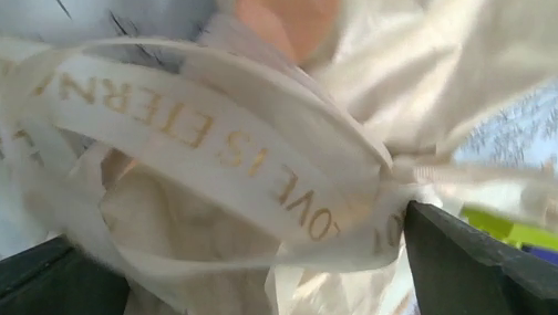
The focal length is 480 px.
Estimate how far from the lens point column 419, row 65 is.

5.9 inches

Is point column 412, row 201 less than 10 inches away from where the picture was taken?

yes

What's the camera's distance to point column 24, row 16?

4.9 inches

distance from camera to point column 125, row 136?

4.5 inches

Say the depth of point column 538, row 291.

3.0 inches

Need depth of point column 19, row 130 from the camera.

4.7 inches

